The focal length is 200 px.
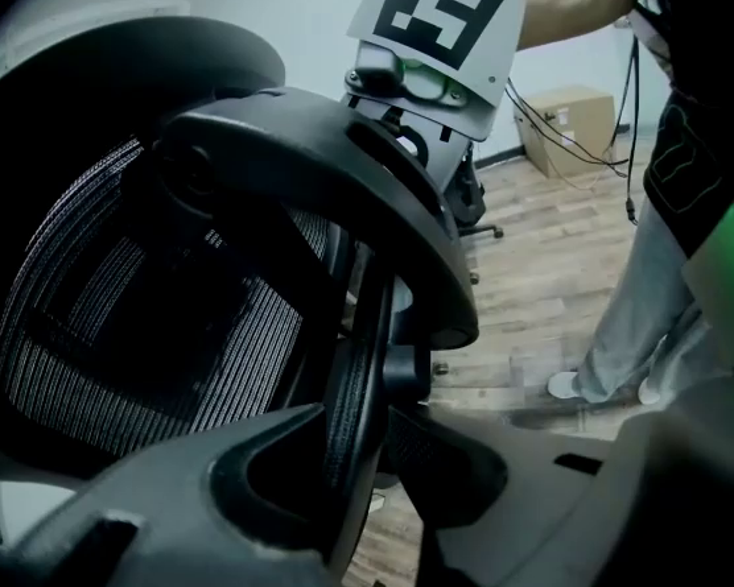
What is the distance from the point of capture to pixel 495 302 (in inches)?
38.70

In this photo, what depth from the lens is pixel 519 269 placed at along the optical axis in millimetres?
991

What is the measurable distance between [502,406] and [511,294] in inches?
22.53

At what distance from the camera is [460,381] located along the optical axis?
86.8 cm

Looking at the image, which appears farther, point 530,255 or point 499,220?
point 499,220

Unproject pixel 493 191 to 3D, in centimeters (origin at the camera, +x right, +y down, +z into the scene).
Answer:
(106.5, -86.4, 145.7)

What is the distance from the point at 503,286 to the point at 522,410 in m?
0.642

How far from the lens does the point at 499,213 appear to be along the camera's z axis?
4.251 feet

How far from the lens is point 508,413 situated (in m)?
0.653

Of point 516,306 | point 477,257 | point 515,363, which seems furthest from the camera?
point 477,257

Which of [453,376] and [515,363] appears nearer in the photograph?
[515,363]

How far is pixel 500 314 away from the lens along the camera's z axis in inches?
36.59

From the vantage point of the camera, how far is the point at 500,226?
1.225 metres

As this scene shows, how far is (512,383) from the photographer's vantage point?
719 millimetres

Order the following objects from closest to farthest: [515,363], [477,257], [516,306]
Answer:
[515,363]
[516,306]
[477,257]

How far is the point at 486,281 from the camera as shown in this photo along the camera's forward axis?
1085 mm

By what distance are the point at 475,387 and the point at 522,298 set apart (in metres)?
0.511

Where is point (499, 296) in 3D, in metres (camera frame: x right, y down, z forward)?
(0.723, 0.006, 0.988)

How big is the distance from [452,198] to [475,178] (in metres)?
0.212

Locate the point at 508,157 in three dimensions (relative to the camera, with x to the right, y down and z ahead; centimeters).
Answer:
(141.0, -135.6, 155.9)

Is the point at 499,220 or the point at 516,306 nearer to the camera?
the point at 516,306

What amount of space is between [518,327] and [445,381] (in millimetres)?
444

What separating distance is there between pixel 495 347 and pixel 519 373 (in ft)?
0.556
